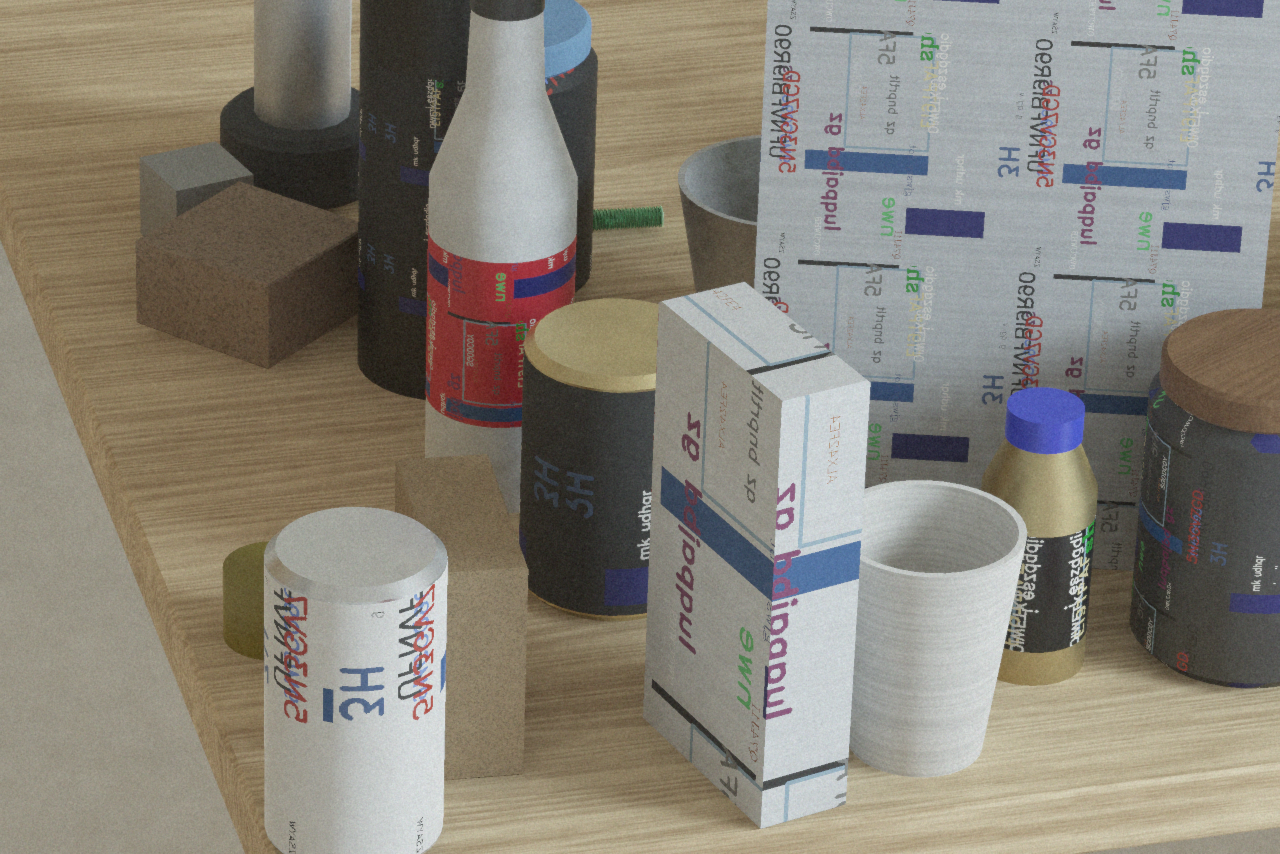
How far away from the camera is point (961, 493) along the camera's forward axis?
2072mm

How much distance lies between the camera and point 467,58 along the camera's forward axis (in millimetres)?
2242

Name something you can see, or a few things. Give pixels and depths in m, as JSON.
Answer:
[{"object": "cup", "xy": [930, 623], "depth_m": 2.024}, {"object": "can", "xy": [354, 684], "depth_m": 1.951}]

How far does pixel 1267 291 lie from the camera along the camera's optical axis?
2.43 meters

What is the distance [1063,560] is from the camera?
210.3 cm

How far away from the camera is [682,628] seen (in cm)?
205.1

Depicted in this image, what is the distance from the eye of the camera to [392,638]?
194.6cm

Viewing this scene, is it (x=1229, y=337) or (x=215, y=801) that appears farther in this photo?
(x=215, y=801)

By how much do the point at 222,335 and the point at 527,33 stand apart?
10.35 inches

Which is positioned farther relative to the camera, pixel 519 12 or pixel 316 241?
pixel 316 241

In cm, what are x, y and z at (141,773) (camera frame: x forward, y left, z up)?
(325.9, 29.8, -20.7)

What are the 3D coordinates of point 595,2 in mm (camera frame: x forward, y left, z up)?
(2686, 22, 209)

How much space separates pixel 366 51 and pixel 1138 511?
0.37m

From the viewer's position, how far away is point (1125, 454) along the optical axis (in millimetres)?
2183

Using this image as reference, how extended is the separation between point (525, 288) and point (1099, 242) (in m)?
0.23

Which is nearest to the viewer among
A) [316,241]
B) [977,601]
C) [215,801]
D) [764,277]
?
[977,601]

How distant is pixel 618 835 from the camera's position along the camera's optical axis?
2.02 m

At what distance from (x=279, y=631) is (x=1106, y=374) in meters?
0.39
